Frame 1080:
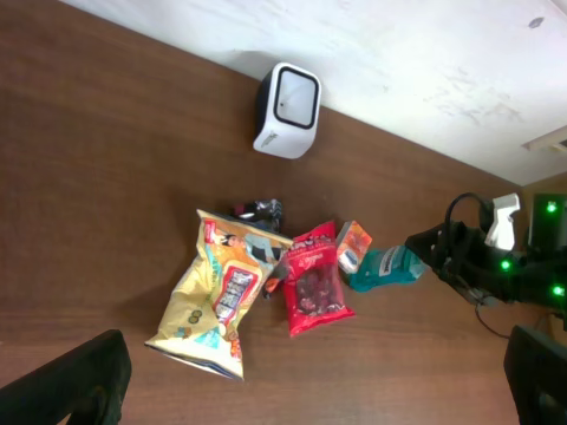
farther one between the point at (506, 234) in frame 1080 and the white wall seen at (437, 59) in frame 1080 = white wall seen at (437, 59) in frame 1080
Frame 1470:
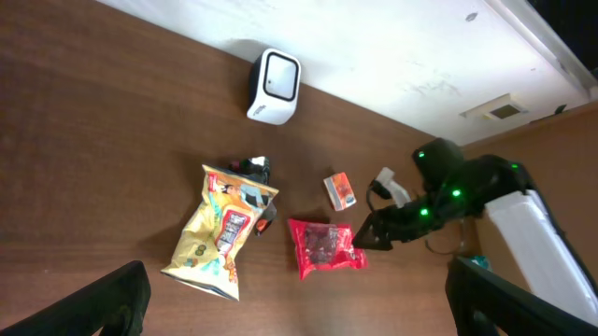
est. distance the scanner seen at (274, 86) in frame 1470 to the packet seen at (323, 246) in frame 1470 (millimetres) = 320
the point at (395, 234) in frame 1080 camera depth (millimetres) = 720
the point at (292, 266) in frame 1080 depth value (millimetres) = 558
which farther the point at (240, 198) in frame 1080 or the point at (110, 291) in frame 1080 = point at (240, 198) in frame 1080
